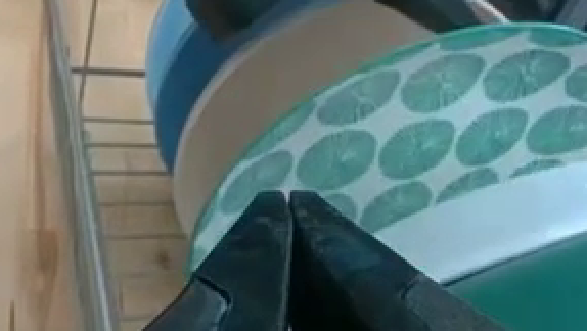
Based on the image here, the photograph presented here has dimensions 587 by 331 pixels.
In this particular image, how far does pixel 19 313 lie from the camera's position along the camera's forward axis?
1.079 feet

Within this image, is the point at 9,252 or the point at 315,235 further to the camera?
the point at 9,252

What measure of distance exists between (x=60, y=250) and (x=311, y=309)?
31.5 centimetres

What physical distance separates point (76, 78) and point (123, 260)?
184mm

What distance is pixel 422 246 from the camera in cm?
16.9

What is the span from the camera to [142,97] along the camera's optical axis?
20.16 inches

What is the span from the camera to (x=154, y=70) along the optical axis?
370 mm

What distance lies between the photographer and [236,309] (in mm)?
68

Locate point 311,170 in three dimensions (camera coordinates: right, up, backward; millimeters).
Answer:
(5, -1, -196)

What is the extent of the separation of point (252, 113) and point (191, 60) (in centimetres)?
4.7

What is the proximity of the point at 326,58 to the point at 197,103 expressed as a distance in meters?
0.064

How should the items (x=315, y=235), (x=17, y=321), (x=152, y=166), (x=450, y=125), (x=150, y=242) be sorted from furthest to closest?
(x=152, y=166)
(x=150, y=242)
(x=17, y=321)
(x=450, y=125)
(x=315, y=235)

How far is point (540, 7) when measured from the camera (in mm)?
277

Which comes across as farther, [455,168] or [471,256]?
[455,168]

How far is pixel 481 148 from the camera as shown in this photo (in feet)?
0.657

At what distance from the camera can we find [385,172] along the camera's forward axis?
0.646ft

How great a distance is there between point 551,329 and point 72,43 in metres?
0.487

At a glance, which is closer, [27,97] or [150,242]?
[150,242]

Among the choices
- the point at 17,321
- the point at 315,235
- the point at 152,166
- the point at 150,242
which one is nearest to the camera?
the point at 315,235

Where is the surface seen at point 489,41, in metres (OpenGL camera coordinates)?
(0.056, 0.036, -0.192)

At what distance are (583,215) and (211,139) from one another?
186 mm

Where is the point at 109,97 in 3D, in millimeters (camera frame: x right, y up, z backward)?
(-141, 52, -498)

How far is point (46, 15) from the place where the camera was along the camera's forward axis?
0.562 m
